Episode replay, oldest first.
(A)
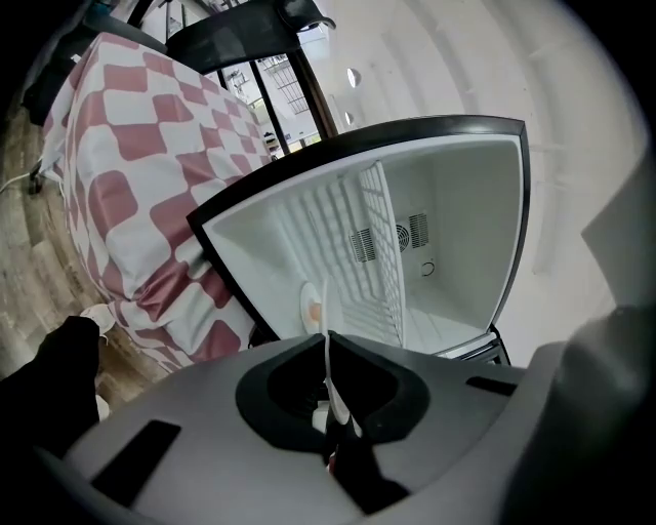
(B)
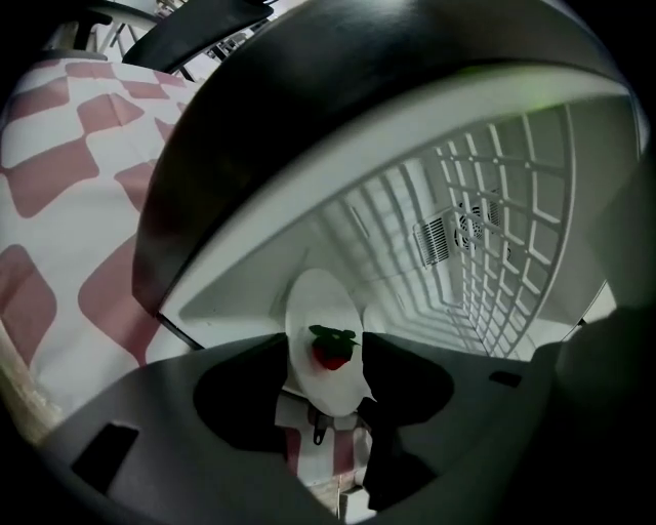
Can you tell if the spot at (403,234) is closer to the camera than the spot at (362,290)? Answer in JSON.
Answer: {"result": true}
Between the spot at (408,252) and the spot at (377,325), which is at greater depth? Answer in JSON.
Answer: {"result": "spot at (377,325)"}
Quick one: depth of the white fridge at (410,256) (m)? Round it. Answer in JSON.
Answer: {"result_m": 0.25}
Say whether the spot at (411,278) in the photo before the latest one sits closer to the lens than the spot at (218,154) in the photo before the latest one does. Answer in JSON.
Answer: {"result": false}
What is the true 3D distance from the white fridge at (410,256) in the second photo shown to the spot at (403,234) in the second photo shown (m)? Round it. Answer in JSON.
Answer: {"result_m": 0.05}
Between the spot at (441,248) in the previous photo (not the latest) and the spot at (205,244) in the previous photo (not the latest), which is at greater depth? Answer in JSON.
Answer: {"result": "spot at (441,248) in the previous photo (not the latest)"}
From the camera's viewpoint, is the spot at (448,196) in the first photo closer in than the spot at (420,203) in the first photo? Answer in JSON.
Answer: {"result": true}
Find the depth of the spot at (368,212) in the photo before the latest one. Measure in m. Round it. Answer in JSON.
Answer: {"result_m": 0.34}
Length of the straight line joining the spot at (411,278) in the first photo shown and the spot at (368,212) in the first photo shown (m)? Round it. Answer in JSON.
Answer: {"result_m": 0.24}
